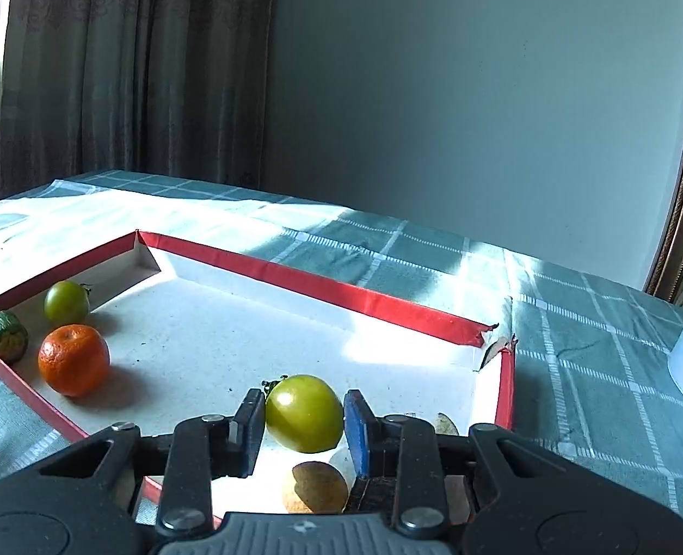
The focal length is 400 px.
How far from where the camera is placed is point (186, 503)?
57 millimetres

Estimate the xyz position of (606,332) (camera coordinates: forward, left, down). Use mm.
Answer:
(364, -283, 53)

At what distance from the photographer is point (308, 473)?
0.504ft

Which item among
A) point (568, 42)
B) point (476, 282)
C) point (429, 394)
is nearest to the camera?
point (429, 394)

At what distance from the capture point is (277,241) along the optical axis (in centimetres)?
44.0

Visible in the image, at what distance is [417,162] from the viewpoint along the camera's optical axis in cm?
107.5

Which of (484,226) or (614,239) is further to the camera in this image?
(484,226)

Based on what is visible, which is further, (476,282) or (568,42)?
(568,42)

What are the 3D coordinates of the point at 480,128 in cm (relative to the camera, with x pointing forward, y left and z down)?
(95.5, -36.0, -38.3)

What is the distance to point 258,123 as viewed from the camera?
1.281 m

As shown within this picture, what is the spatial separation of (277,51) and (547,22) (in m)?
0.839

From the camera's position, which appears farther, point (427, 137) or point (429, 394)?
point (427, 137)

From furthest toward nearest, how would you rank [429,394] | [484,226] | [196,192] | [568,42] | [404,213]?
[404,213] → [484,226] → [568,42] → [196,192] → [429,394]

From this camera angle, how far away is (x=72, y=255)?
1.142 ft

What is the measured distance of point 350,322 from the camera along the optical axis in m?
0.293

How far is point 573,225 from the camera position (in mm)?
893

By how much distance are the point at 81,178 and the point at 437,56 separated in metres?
0.896

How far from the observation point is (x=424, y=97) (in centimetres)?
100.5

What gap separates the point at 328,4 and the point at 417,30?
30.5 centimetres

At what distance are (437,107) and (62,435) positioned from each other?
106.8 centimetres

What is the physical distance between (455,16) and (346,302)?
0.973m

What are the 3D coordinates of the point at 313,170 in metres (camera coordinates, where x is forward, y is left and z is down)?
(1.250, 0.083, -0.336)

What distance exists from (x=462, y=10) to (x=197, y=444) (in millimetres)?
1143
